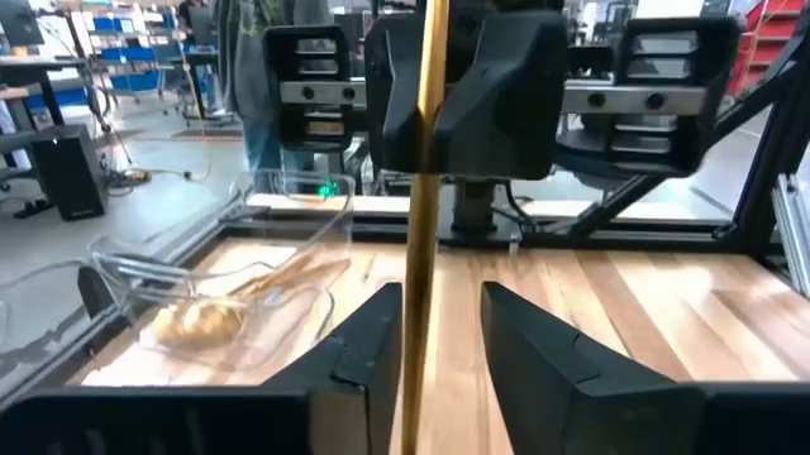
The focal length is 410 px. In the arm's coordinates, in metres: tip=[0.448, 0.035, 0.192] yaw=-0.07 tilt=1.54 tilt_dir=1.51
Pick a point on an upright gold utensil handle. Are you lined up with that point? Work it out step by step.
Upright gold utensil handle: pixel (428, 190)
Going straight down, the gripper lands: below the image
Offset right in the image ≈ -0.005 m
Offset up in the image ≈ 0.008 m
Image right, in the arm's axes = (cos(yaw), sin(yaw)) = (cos(-0.07), sin(-0.07)) = (0.998, -0.070)
Image up, in the arm's axes = (-sin(yaw), cos(yaw)) = (0.070, 0.998)
Move = offset right · image right + offset up · image up = -0.005 · (0.998, -0.070) + 0.008 · (0.070, 0.998) = (-0.004, 0.008) m
Goal = tip + move = (0.448, 0.035) + (-0.004, 0.008) = (0.444, 0.043) m
Distance to move = √((-0.004)² + 0.008²) = 0.009 m
Lined up (within 0.02 m)? 0.009 < 0.02, so yes
